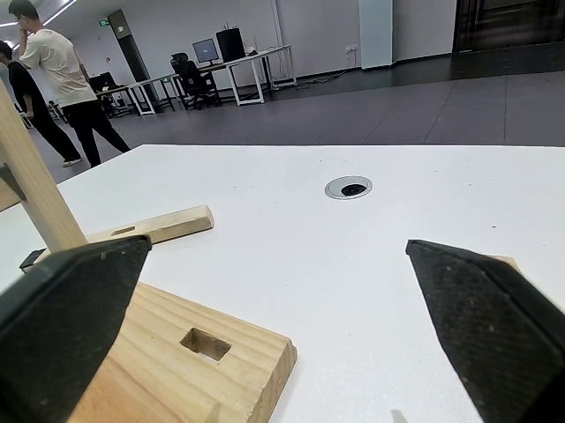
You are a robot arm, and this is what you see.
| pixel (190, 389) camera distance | 15.0 cm |
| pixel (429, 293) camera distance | 8.4 cm |
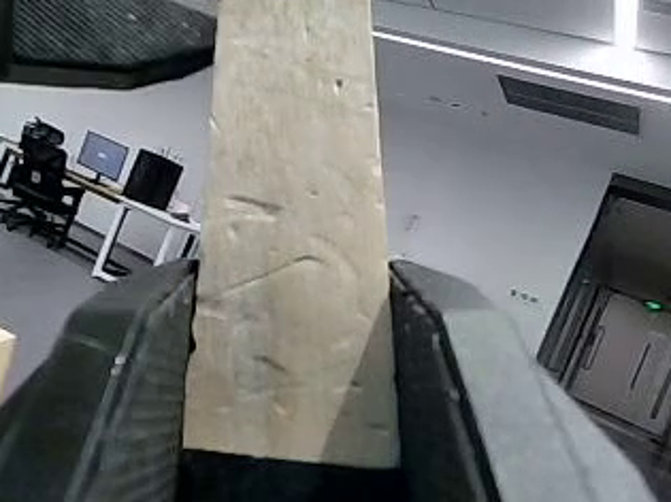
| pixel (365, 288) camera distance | 9.5 cm |
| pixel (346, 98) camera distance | 10.9 cm |
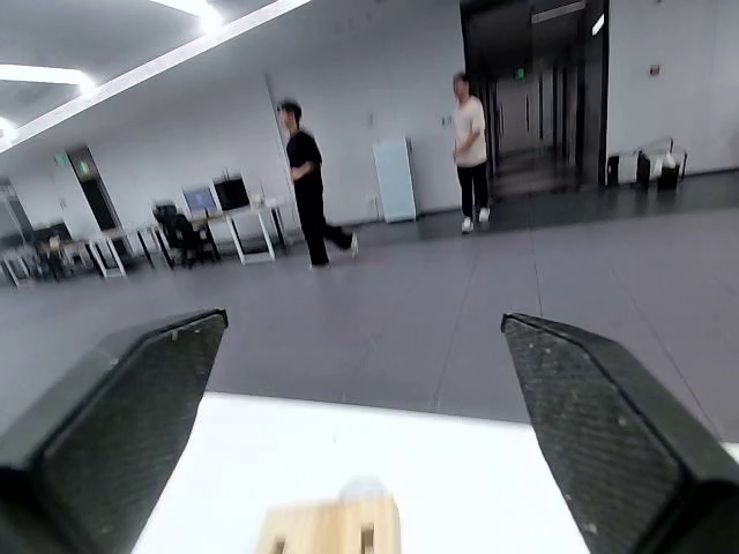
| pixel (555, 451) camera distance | 7.9 cm |
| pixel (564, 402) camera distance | 7.5 cm |
